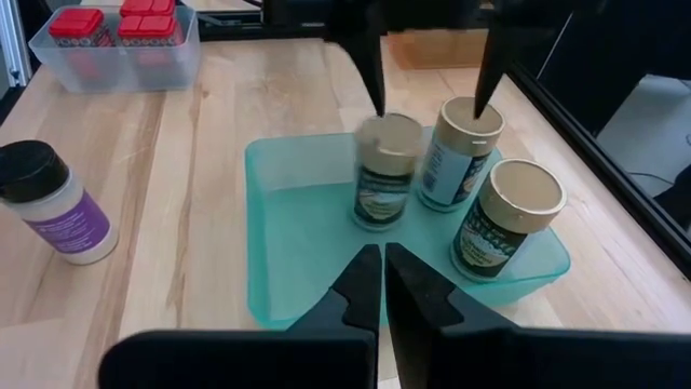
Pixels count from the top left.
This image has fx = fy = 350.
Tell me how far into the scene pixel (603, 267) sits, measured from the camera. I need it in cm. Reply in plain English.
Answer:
Its depth is about 35.4 cm.
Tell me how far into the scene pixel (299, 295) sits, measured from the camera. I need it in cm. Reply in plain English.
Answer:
Its depth is about 31.4 cm.
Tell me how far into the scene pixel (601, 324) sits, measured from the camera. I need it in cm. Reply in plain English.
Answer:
Its depth is about 31.5 cm.
